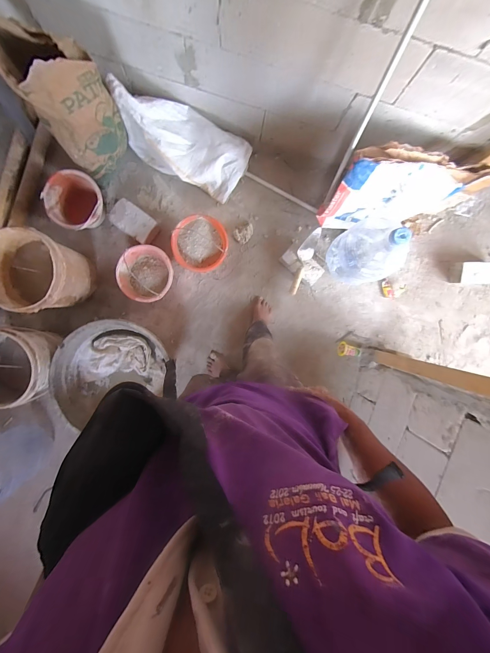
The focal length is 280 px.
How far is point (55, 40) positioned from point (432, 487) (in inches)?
60.35

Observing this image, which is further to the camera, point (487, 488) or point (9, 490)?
point (9, 490)

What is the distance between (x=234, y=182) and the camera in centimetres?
120.2

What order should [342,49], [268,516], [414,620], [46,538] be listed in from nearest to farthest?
1. [414,620]
2. [268,516]
3. [46,538]
4. [342,49]

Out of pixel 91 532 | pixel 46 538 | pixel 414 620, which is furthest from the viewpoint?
pixel 46 538

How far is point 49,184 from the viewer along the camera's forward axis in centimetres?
103.2

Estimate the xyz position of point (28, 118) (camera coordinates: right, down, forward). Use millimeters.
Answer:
(-836, -801, 1040)

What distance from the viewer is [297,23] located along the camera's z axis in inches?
28.47

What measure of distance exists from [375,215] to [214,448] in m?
1.188

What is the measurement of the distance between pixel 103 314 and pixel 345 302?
3.788ft

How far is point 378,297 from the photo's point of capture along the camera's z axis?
4.411 ft

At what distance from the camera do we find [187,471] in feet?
0.664

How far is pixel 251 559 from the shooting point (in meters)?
0.169

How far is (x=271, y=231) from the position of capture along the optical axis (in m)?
1.289

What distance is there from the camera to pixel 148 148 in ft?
3.733

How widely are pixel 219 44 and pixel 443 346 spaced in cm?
148.7

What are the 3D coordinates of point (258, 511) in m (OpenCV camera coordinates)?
(0.009, 0.136, 0.202)

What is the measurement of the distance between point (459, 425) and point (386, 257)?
768 mm

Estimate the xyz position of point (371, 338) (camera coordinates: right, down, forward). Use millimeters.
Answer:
(598, 58, 1352)

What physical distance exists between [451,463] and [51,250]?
136.3 cm

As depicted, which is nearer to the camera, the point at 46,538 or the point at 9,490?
the point at 46,538

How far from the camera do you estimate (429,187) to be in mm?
1030

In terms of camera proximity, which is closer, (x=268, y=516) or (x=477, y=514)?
(x=268, y=516)
